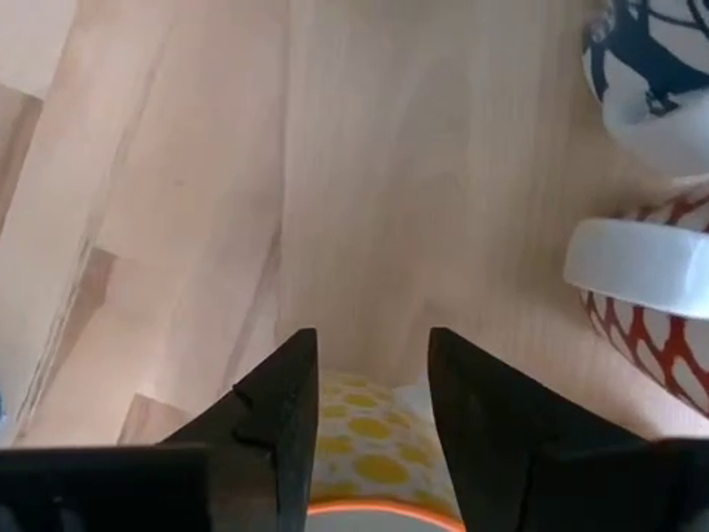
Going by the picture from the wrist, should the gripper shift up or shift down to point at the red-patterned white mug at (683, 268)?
Move up in the image.
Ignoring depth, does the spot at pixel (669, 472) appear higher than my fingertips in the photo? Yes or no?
No.
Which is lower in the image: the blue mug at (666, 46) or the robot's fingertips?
The robot's fingertips are lower in the image.
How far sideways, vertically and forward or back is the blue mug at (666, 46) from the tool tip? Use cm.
8.2 cm right, 6.7 cm up and 5.0 cm forward to get there.
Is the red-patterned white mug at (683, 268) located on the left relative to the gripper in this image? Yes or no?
No
